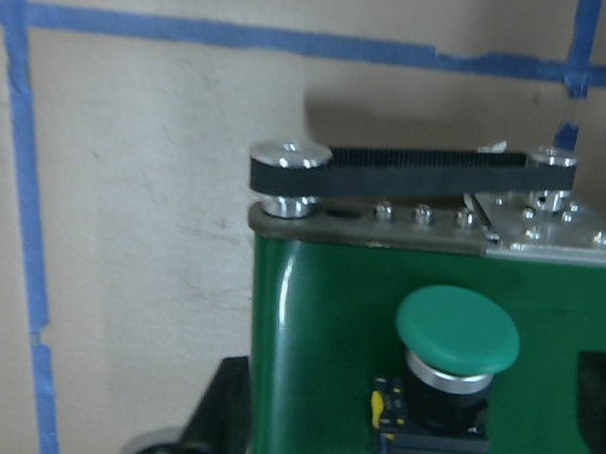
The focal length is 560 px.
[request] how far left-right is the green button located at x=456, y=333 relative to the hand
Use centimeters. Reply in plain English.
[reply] 1.7 centimeters right, more or less.
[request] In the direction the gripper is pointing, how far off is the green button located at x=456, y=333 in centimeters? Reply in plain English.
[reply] About 2.0 centimeters, forward only.
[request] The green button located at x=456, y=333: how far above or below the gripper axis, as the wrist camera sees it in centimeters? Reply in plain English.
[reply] That's 0.2 centimeters up, gripper frame.
